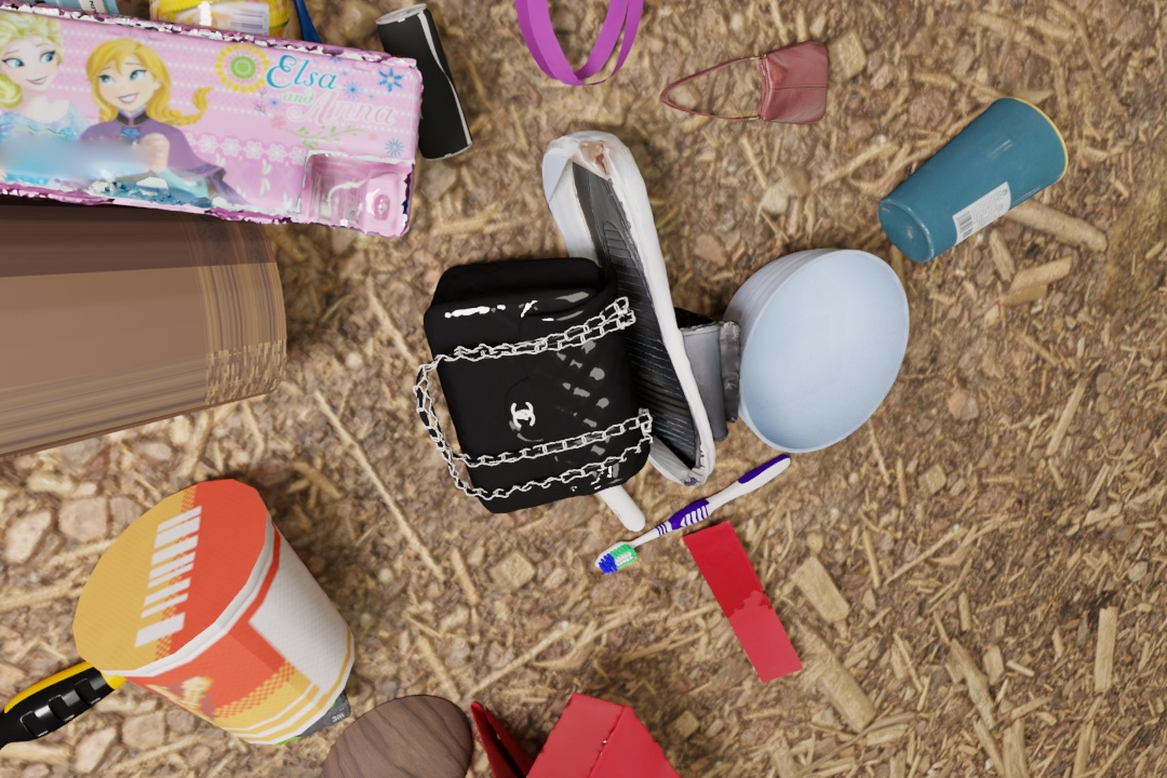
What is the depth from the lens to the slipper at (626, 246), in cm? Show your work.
Edge pixels: (570, 133), (707, 479)
Real span parallel to the image plane ≈ 24.4 cm
Span in the image = √((707 - 570)² + (479 - 133)²) = 372 px
Focal length ≈ 990 px
Distance from the camera = focal length × real span / span in the image = 990 × 24.4 / 372 = 64.9 cm
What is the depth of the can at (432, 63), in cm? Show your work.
Edge pixels: (399, 8), (450, 157)
Real span parallel to the image plane ≈ 9.0 cm
Span in the image = √((450 - 399)² + (157 - 8)²) = 157 px
Distance from the camera = focal length × real span / span in the image = 990 × 9.0 / 157 = 56.8 cm
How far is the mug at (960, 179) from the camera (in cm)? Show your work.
Edge pixels: (883, 229), (1054, 123)
Real span parallel to the image plane ≈ 15.3 cm
Span in the image = √((1054 - 883)² + (229 - 123)²) = 201 px
Distance from the camera = focal length × real span / span in the image = 990 × 15.3 / 201 = 75.4 cm
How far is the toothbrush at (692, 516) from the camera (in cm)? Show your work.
Edge pixels: (597, 568), (789, 456)
Real span parallel to the image plane ≈ 17.6 cm
Span in the image = √((789 - 597)² + (568 - 456)²) = 222 px
Distance from the camera = focal length × real span / span in the image = 990 × 17.6 / 222 = 78.5 cm
